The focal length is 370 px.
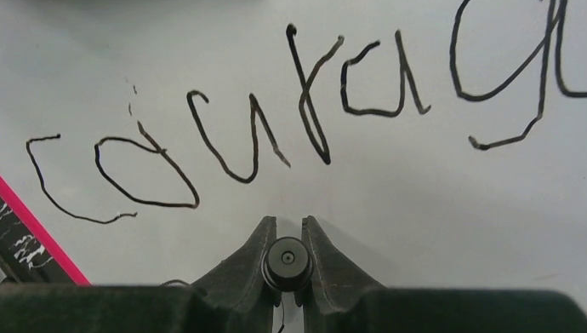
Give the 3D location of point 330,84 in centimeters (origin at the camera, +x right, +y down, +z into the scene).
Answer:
(1.3, -2.8, 12.8)

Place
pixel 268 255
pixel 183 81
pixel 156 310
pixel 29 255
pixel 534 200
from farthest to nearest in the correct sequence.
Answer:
pixel 29 255, pixel 534 200, pixel 183 81, pixel 268 255, pixel 156 310

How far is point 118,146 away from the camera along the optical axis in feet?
0.461

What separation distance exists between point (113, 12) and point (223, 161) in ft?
0.201

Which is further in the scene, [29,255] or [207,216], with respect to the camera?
[29,255]

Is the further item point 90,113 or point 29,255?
point 29,255

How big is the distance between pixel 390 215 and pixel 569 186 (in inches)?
2.78

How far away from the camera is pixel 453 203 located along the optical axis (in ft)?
0.493

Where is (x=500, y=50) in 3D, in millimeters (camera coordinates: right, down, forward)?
(69, -38, 122)

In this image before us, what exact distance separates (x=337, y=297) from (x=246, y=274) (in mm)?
24

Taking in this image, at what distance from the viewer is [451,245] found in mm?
161

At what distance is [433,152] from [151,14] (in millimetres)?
109

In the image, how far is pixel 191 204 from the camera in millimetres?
153

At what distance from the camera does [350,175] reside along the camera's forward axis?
14.5 cm

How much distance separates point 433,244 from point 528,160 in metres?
0.050

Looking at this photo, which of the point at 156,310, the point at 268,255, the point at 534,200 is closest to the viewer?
the point at 156,310

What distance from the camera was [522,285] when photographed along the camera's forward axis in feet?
0.562

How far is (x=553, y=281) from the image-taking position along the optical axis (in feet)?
0.556

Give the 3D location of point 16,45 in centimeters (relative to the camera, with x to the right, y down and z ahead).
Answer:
(-9.2, -4.0, 12.3)

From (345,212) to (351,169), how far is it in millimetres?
20

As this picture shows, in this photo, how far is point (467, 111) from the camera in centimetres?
13.2

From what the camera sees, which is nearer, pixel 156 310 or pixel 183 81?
pixel 156 310

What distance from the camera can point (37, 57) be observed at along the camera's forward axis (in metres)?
0.124
